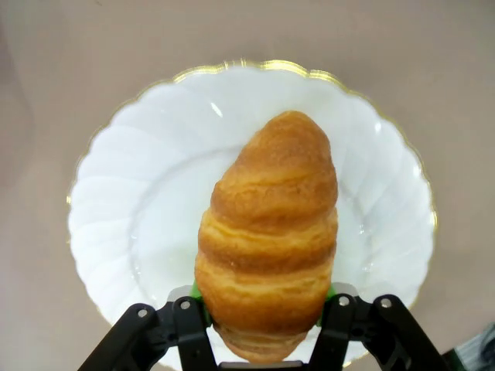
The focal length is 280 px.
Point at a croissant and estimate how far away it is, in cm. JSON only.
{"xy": [271, 232], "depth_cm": 9.7}
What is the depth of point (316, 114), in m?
0.117
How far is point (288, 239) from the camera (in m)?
0.097
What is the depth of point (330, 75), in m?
0.122
